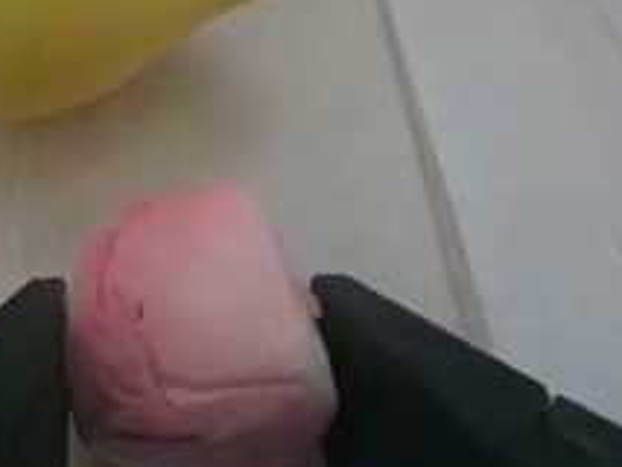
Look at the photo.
the point at 468,10 distance from viewpoint (centimeters) = 14.0
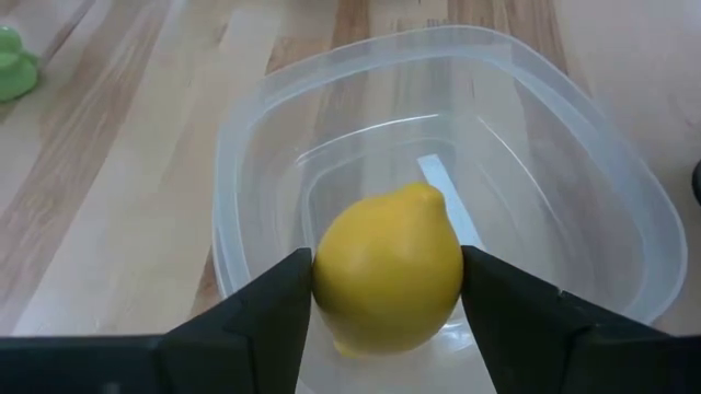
the point at 122,39 distance from viewpoint (centimeters) = 28.5
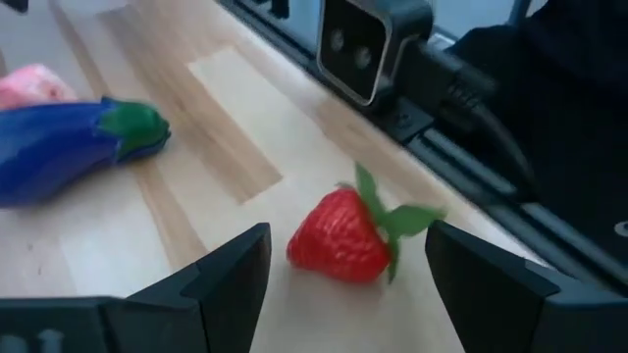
the point at 225,134 distance from viewpoint (centimeters) = 16.6
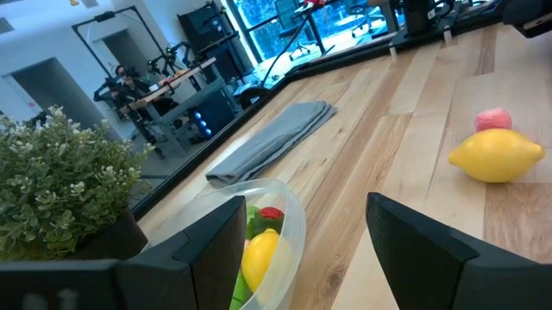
the point at 523,198 distance from viewpoint (centimeters) = 21.4
